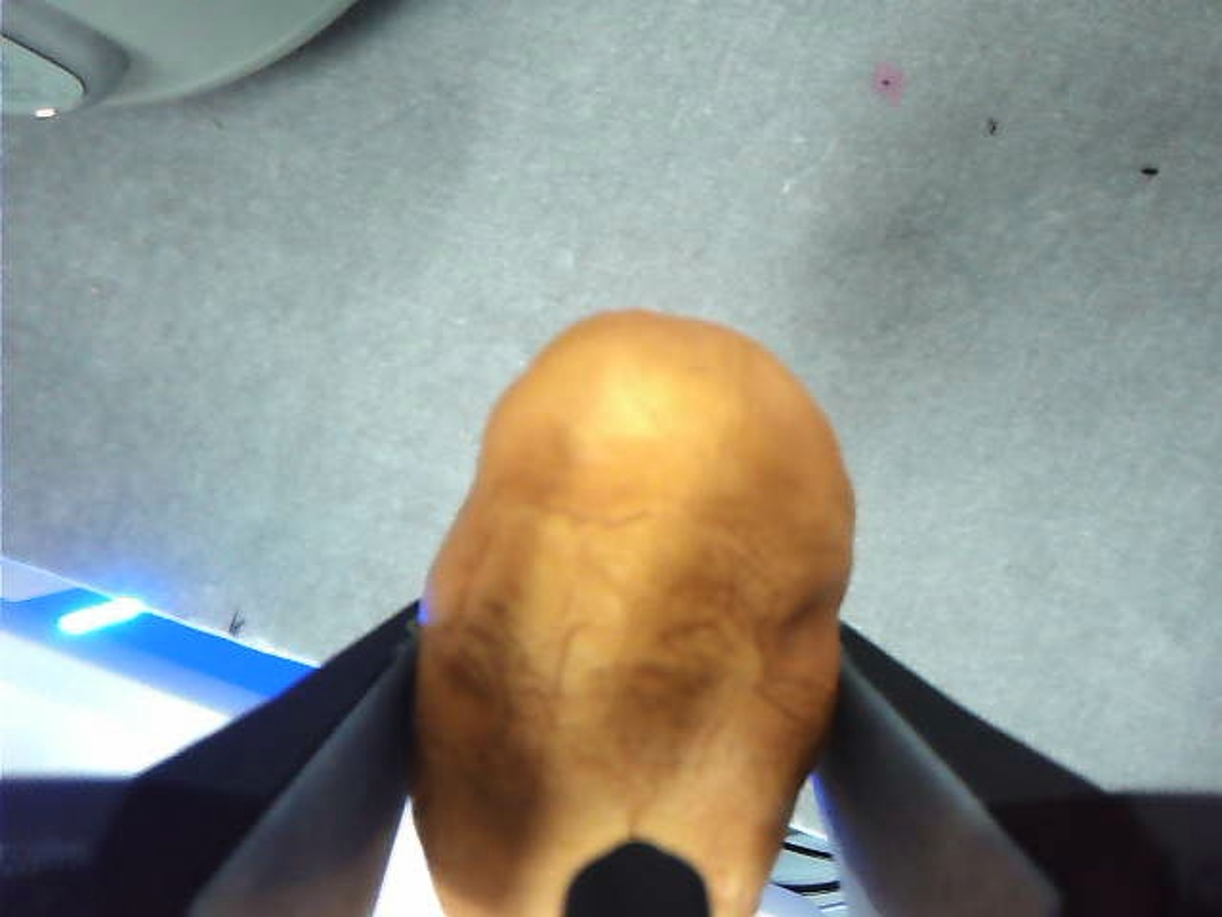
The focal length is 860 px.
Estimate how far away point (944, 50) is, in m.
0.283
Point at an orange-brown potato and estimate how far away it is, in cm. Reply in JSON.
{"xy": [638, 497], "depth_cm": 8.9}
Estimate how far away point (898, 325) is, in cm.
29.3
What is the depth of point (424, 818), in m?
0.101
